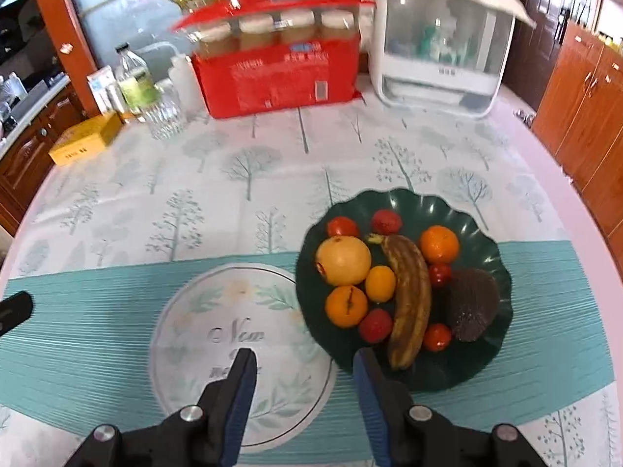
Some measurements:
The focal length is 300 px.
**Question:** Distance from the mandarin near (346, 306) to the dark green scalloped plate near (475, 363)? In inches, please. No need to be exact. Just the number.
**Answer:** 6

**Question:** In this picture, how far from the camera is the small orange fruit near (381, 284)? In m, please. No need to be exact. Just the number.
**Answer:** 0.29

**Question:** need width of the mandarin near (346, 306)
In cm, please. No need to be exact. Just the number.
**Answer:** 4

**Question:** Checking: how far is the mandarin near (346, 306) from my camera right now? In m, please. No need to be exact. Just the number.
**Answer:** 0.27

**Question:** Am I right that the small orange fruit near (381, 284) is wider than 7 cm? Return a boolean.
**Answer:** false

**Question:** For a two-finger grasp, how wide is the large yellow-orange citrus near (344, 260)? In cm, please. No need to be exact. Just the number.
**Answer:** 5

